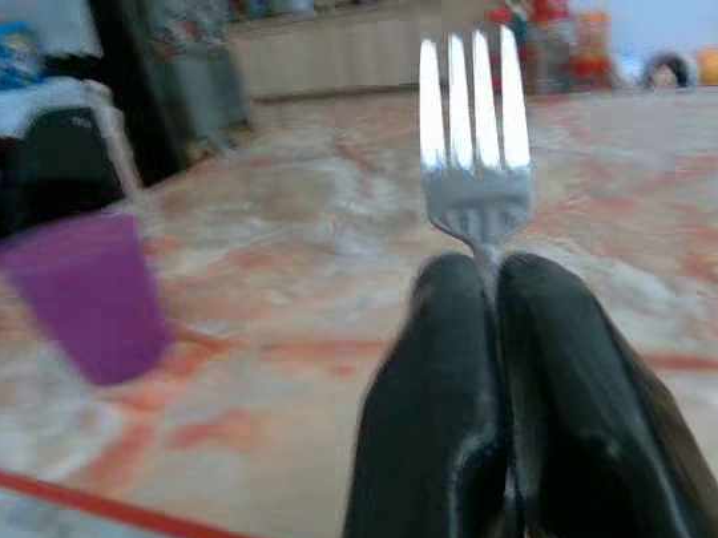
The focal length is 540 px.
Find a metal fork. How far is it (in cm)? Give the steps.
Pixel: (478, 191)
Edge pixels: (423, 168), (528, 160)
Span in the image = sqrt((528 - 423)^2 + (168 - 160)^2) = 105 px
Real span: about 2.3 cm
Distance from the camera = focal length * real span / span in the image = 540 * 2.3 / 105 = 11.8 cm
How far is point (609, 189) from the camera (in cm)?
51.5
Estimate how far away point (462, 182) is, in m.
0.12
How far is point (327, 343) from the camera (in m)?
0.33
